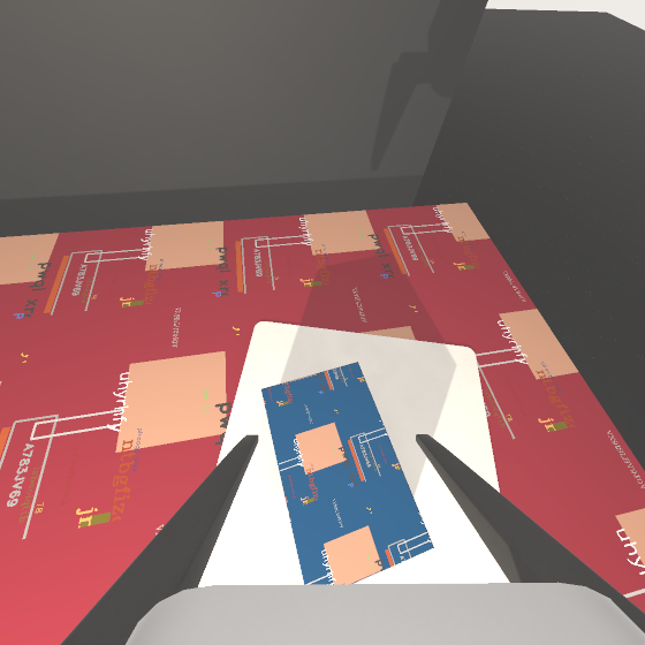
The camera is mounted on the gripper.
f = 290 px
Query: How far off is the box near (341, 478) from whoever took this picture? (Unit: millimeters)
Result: 195 mm.
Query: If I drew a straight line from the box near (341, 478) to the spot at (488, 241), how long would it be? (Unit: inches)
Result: 15.7 in.
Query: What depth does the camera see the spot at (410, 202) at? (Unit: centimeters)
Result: 66.7 cm.
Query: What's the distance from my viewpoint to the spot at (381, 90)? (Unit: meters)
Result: 0.467 m.
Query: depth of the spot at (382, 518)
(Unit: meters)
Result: 0.185 m.
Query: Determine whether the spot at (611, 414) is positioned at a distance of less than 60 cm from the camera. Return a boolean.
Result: False
